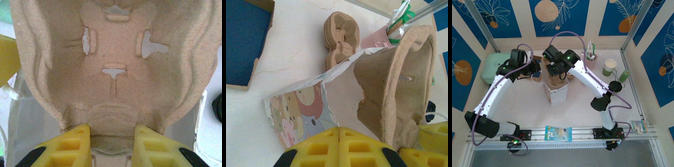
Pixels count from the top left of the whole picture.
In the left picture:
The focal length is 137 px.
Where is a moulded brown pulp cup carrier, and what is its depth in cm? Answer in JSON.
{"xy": [114, 52], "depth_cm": 10.6}
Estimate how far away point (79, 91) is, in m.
0.097
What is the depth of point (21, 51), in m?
0.072
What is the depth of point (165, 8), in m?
0.086
